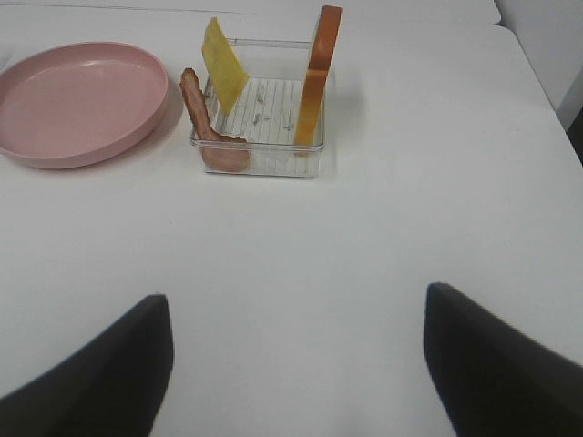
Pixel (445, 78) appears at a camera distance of 23.1 inches.
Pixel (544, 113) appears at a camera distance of 21.5 inches.
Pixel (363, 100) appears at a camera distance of 22.0 inches.
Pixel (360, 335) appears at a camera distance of 14.4 inches.
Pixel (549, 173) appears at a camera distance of 19.0 inches.
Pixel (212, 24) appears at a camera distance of 20.3 inches.
